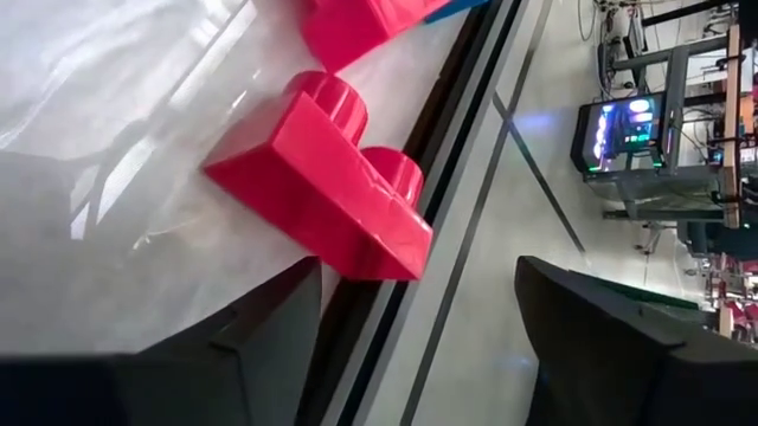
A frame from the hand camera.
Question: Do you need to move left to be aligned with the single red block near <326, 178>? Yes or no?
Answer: Yes.

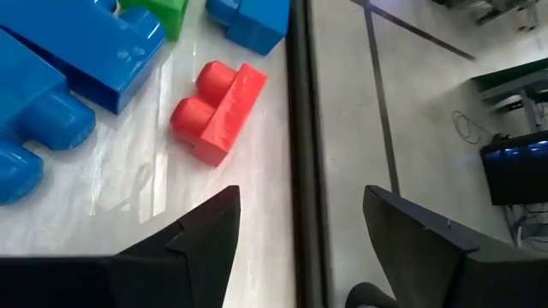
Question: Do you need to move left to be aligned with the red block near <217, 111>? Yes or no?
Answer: Yes.

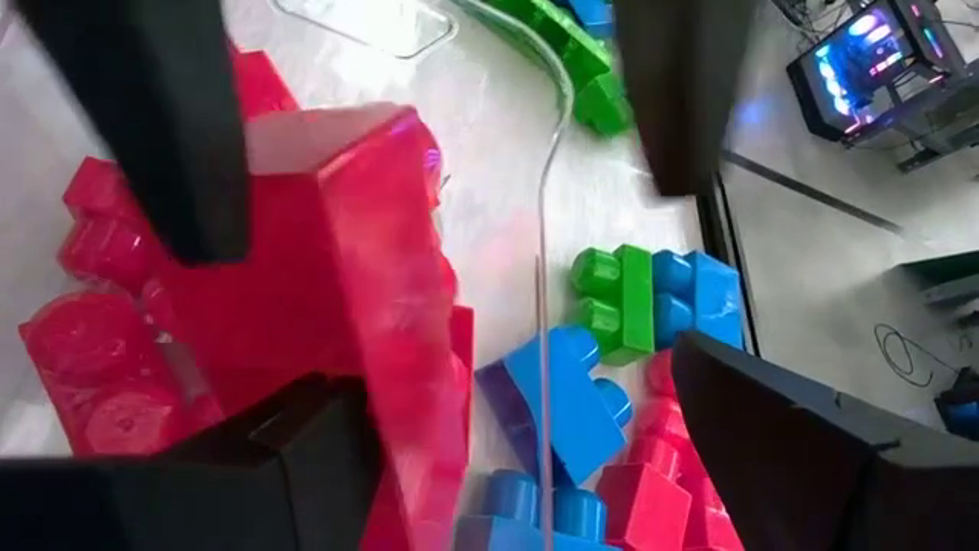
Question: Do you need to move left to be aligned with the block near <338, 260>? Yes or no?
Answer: Yes.

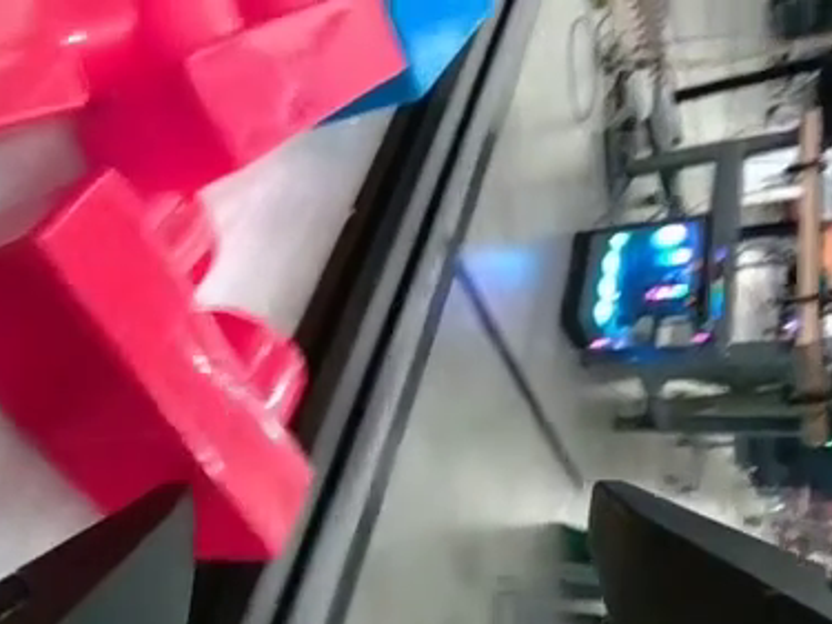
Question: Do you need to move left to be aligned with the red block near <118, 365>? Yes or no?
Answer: Yes.

